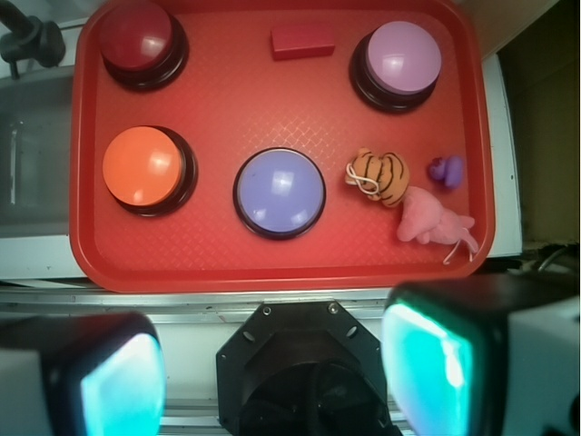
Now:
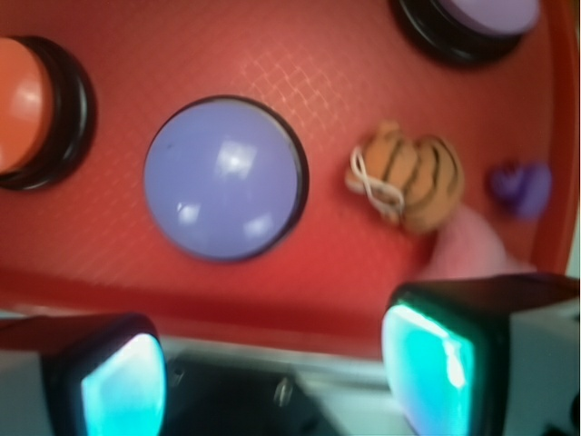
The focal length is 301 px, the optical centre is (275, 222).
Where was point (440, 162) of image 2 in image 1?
[393, 163]
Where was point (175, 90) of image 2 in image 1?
[242, 148]
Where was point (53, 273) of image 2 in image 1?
[176, 266]
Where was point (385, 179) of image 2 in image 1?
[366, 176]
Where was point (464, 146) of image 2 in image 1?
[409, 156]
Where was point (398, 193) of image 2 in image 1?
[375, 183]
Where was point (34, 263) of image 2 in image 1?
[163, 262]
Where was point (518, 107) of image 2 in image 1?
[438, 128]
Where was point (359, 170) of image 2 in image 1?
[352, 173]
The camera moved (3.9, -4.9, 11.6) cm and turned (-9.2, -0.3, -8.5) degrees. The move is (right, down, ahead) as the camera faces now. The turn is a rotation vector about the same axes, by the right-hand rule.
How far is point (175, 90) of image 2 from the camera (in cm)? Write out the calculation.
Match in image 1: (242, 148)
Lens distortion: small
Without the rotation = (242, 148) rotated by (9.2, 0.3, 8.5) degrees = (257, 90)
Disparity in x = 257 − 175 = 82 px
Pixels from centre = 257 − 275 = -18 px
Depth = (focal length × move right − pixels from centre × move ahead) ÷ disparity = (301 × 3.9 − (-18) × 11.6) ÷ 82 = (1173.9 − (-208.8)) ÷ 82 = 1382.7 ÷ 82 = 16.9 cm
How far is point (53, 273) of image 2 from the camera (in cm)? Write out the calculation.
Match in image 1: (176, 266)
Lens distortion: too large to triangulate
Depth by eye ≈ 17.2 cm
